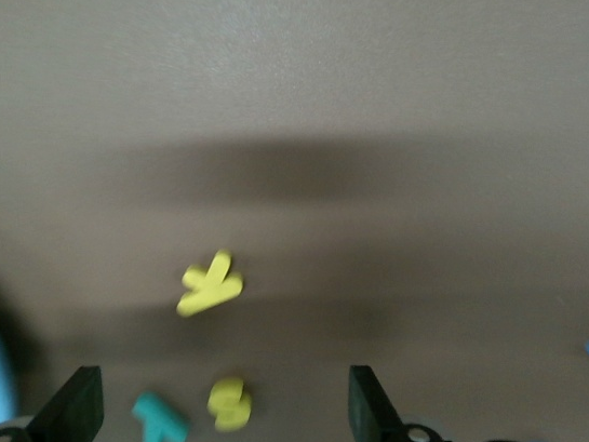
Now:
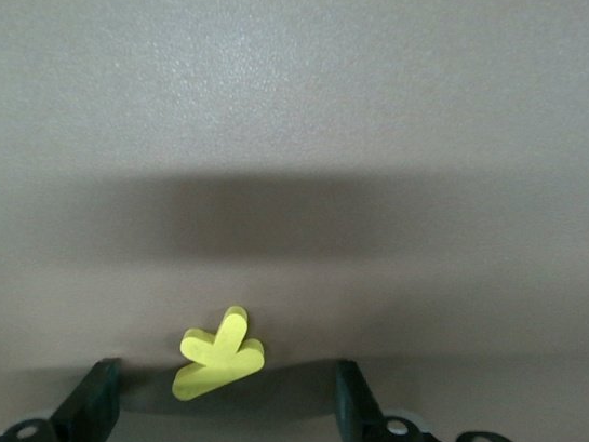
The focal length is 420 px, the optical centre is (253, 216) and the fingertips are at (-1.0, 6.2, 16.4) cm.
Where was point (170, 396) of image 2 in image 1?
[175, 313]
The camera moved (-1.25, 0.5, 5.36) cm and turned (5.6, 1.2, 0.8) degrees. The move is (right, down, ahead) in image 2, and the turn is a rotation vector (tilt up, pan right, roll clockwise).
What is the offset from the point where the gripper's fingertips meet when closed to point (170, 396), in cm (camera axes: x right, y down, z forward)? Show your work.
Same point in image 1: (175, 313)
Lens distortion: small
With the camera's turn undone = (175, 313) rotated by (-5.6, -1.2, -0.8) degrees = (165, 359)
Shift in y = 359 - 396 = -37 px
Pixels from centre = 359 - 216 = 143 px
Depth = (focal length · move down - pixels from centre · move ahead) / shift = (420 · 0.5 - 143 · 5.36) / (-37) = (210 - 766.48) / (-37) = -556.48 / (-37) = 15.0 cm
Right of the camera = (x - centre x) · depth / focal length = (170 - 253) · 15.0 / 420 = -3.0 cm
Down from the camera = (y - centre y) · depth / focal length = (396 - 216) · 15.0 / 420 = 6.4 cm
From the fingertips = (right, down, depth) - fingertips = (-3.0, 6.4, 15.0) - (-1.0, 6.2, 16.4) = (-2.0, 0.2, -1.4) cm
Would closing now pinch that exact spot? yes
